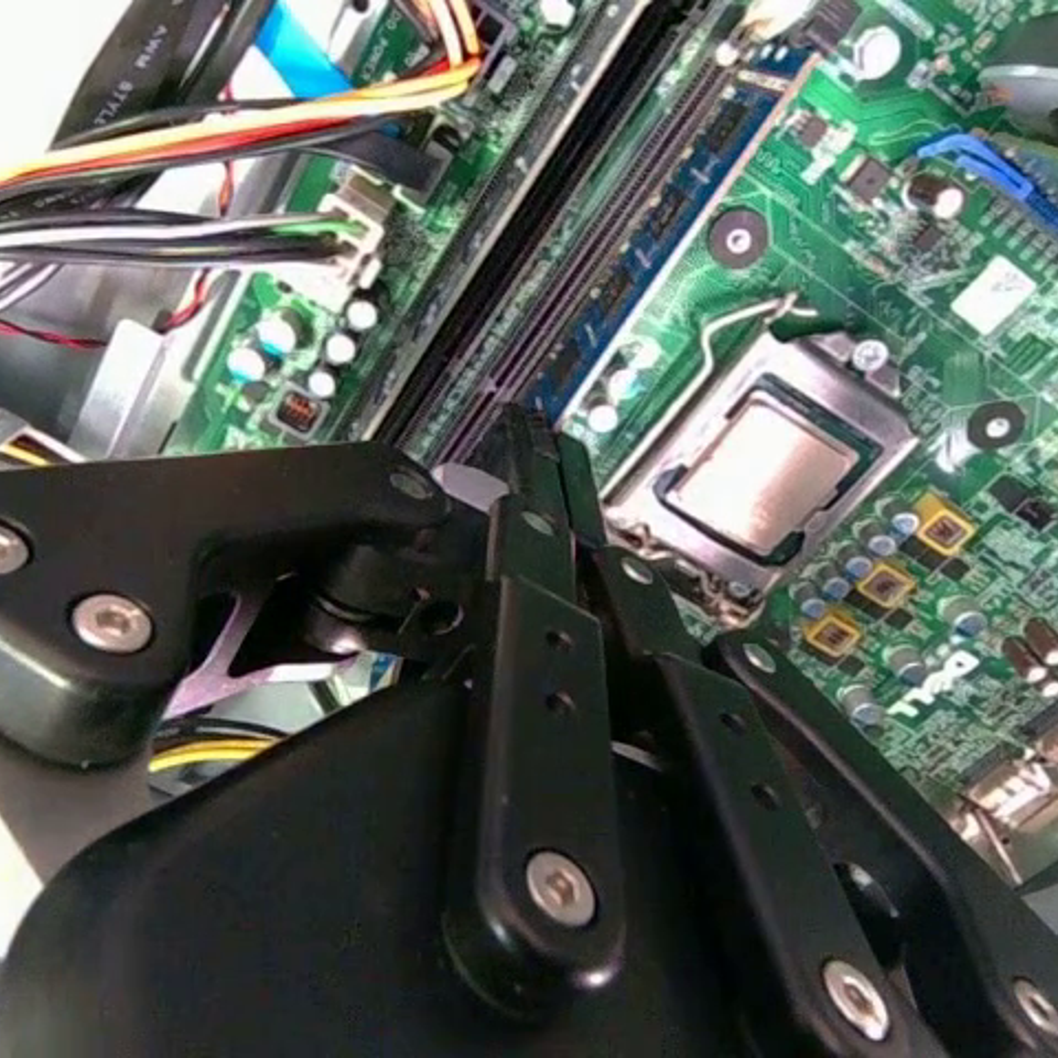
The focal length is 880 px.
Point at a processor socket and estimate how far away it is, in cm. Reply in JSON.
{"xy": [754, 468], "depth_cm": 19.6}
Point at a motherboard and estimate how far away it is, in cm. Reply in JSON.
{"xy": [843, 314], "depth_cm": 18.2}
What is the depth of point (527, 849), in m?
0.067
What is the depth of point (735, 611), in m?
0.219
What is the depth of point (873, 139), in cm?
16.4
